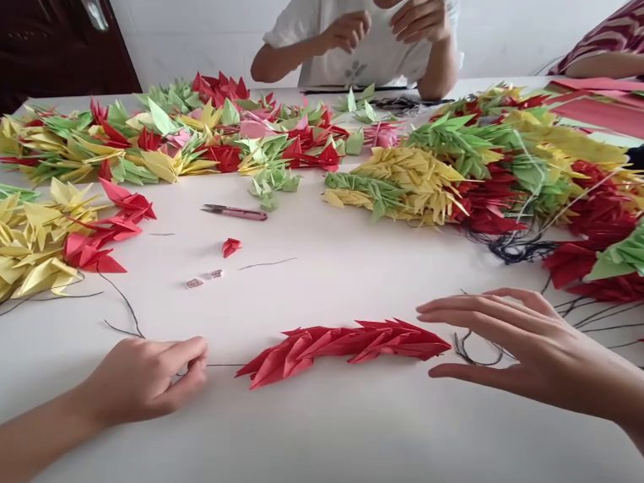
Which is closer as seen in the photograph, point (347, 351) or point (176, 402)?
point (176, 402)

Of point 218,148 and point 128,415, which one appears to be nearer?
point 128,415

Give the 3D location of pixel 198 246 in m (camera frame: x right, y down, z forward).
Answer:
(-0.168, 0.008, 0.338)

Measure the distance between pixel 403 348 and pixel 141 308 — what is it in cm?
27.8

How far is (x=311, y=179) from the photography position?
503 millimetres

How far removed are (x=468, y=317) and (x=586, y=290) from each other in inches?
10.31

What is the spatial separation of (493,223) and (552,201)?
0.377 ft

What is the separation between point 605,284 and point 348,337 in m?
0.335

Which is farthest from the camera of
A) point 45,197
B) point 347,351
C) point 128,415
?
point 45,197

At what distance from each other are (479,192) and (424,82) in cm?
61.0

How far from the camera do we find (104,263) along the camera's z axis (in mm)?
287

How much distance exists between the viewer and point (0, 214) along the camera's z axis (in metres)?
0.298

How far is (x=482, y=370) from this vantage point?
0.228 meters

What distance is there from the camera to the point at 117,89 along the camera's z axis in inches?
45.95

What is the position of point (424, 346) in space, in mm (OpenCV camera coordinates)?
(92, 131, 263)

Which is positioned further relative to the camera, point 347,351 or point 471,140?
point 471,140

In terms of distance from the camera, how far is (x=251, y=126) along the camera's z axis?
0.529 metres

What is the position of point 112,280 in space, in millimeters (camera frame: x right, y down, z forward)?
(-255, 61, 273)

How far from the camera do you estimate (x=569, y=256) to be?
41.6 centimetres

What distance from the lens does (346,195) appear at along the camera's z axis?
1.460 feet

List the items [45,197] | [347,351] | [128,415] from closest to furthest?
[128,415] < [347,351] < [45,197]

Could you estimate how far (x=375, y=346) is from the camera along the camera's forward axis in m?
0.247

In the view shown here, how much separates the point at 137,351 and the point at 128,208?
11.10 inches
